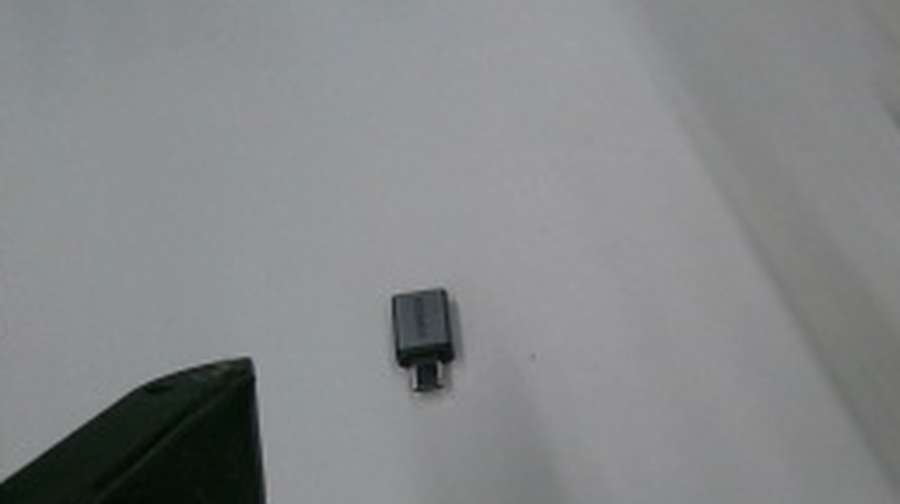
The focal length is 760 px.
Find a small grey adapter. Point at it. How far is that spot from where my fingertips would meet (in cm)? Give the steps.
Where the fingertips would meet: pixel (615, 369), depth ≈ 11.2 cm
Small grey adapter: pixel (418, 330), depth ≈ 19.3 cm
Forward = object depth − fingertip depth = 19.3 − 11.2 = 8.1 cm
Right of the fingertips ≈ -4.3 cm
Down from the fingertips ≈ -0.5 cm
Total distance = √(forward² + right² + down²) = √(8.1² + (-4.3)² + (-0.5)²) = 9.2 cm
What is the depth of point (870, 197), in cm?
21.9
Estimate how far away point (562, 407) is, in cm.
19.1
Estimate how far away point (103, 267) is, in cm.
21.0
